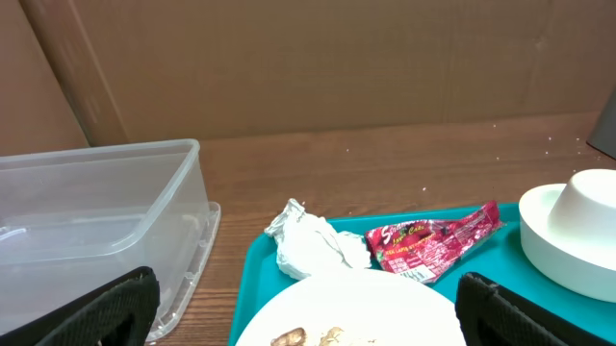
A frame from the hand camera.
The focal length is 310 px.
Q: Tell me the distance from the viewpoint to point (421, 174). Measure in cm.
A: Looks like 44.7 centimetres.
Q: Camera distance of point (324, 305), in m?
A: 0.259 metres or so.
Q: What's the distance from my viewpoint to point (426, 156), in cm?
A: Approximately 49.1 centimetres.
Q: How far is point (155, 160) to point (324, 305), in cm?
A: About 26.1 centimetres.
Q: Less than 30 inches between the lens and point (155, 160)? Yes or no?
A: yes
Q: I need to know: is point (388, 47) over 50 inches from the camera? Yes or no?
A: no
